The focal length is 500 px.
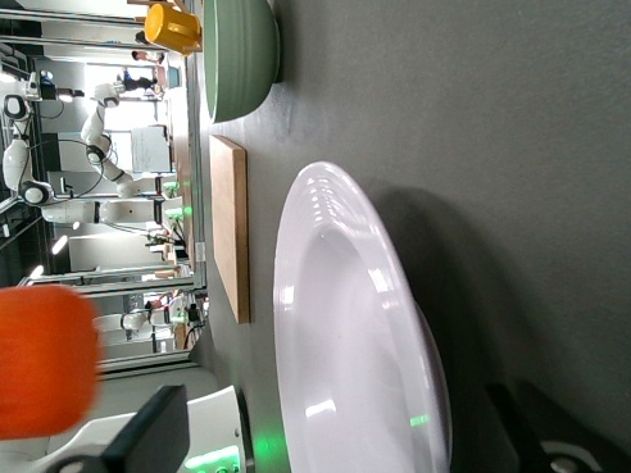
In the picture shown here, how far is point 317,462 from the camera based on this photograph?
0.283 m

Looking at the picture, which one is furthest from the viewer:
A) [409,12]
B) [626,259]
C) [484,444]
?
[409,12]

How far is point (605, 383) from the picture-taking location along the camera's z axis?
12.0cm

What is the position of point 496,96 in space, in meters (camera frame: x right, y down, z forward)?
(0.058, -0.045, 0.153)

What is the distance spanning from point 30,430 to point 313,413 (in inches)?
5.80

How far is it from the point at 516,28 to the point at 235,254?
56.0 centimetres

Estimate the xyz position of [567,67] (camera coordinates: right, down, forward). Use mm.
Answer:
(67, -45, 124)

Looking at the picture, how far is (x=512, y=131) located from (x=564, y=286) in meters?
0.049

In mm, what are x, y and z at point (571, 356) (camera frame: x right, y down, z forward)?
(70, 33, 130)

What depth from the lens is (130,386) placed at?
1288mm

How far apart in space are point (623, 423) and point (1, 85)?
2680mm

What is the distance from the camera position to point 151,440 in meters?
0.130

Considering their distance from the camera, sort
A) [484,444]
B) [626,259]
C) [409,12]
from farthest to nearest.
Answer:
[409,12] > [484,444] > [626,259]

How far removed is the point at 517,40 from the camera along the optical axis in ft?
0.466

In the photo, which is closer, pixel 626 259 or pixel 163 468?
pixel 626 259

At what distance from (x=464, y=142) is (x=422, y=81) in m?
0.040

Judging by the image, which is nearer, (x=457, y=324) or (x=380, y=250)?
(x=380, y=250)

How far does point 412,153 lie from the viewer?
20.9 centimetres

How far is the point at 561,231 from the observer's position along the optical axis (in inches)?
5.15

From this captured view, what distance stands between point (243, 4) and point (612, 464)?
37.9 centimetres

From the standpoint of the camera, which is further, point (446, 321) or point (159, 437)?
point (446, 321)

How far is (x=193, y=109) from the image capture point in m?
1.843

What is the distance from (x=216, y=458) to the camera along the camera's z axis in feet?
2.450
